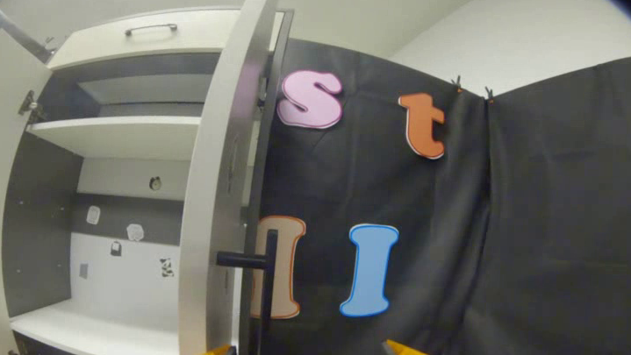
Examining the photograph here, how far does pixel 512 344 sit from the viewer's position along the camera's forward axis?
51.8cm

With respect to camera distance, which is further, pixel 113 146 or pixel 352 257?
pixel 352 257

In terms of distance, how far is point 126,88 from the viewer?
540mm

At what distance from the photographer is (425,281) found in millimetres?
748

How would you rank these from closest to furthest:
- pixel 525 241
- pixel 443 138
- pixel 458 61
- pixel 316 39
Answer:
pixel 525 241 < pixel 443 138 < pixel 458 61 < pixel 316 39

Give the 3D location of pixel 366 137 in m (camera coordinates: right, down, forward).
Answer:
(0.149, -0.139, 0.818)

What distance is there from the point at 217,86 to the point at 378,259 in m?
0.72

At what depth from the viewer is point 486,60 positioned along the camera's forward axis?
1014 mm

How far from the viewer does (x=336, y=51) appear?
36.03 inches

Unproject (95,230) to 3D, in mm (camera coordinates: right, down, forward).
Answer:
(-572, 121, 556)

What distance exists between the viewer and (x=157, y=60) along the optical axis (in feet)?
1.45

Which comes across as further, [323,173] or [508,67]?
[508,67]

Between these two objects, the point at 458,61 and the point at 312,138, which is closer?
the point at 312,138

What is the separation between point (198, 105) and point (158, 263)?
469mm

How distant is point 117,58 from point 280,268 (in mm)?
695

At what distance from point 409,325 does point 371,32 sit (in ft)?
6.29

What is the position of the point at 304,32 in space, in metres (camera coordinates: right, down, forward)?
(-0.061, -1.167, 1.738)

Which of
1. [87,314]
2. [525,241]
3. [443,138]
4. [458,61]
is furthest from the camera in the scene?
[458,61]

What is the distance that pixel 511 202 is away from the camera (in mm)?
730

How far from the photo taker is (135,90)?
0.56 meters

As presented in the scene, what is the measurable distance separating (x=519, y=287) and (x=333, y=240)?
0.58 m

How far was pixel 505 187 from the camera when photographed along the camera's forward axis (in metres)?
0.77

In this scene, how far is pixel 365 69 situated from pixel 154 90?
0.66m
